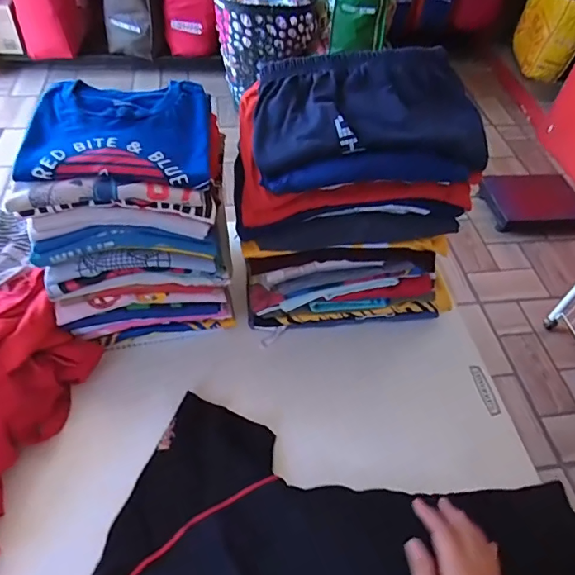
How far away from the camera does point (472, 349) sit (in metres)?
0.703

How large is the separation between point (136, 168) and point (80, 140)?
0.068 metres

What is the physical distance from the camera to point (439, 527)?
0.460 m

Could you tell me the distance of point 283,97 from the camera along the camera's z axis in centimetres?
51.5

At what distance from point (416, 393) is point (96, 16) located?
2.628 meters

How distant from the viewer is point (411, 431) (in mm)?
648

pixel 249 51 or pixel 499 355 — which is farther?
pixel 249 51

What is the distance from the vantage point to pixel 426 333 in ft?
2.320

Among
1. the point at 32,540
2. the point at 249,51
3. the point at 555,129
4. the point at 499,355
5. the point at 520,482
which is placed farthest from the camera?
the point at 555,129

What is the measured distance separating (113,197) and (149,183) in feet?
0.121

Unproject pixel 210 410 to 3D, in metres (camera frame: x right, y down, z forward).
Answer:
(-0.099, 0.157, 0.592)

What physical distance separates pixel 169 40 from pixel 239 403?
241.5cm

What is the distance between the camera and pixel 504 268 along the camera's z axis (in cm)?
187.8

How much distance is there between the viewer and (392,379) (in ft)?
2.238

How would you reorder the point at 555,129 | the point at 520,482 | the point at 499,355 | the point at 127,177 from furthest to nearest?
the point at 555,129
the point at 499,355
the point at 520,482
the point at 127,177

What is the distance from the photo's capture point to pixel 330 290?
2.054 ft

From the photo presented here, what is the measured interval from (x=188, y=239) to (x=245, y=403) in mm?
257

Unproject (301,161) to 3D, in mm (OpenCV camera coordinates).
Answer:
(14, -130, 479)

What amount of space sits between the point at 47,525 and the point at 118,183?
38.9cm

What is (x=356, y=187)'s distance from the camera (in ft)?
1.687

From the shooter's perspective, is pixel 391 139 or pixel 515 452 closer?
pixel 391 139

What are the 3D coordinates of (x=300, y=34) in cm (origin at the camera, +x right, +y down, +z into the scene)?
(5.9, -116.2, 212.7)

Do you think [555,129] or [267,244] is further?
[555,129]
